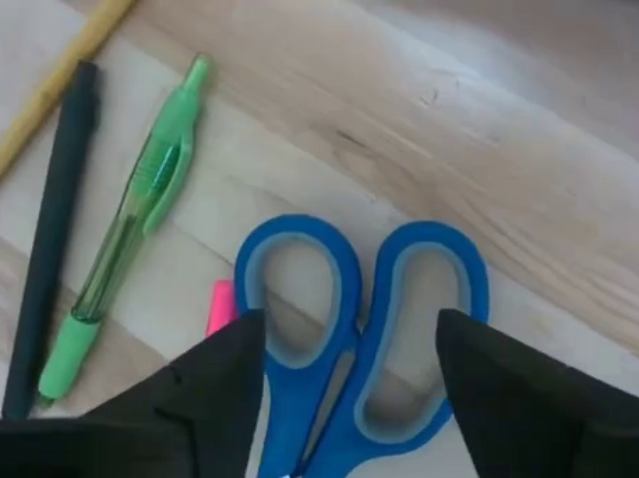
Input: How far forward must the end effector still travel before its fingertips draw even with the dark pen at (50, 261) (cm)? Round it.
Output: 5 cm.
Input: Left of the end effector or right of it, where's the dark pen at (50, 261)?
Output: Left.
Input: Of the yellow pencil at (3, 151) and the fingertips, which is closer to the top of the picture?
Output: The yellow pencil at (3, 151).
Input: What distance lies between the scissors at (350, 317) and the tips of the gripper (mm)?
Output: 27 mm.
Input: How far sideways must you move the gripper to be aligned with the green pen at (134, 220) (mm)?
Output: Left 70 mm.
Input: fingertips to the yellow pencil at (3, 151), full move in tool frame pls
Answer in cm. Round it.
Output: Left 12 cm, up 3 cm, forward 7 cm.
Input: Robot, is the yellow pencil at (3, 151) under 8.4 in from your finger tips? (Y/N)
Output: Y.
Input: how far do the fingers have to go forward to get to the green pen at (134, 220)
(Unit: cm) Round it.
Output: 5 cm.
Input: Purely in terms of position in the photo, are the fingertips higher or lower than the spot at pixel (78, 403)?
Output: Higher.
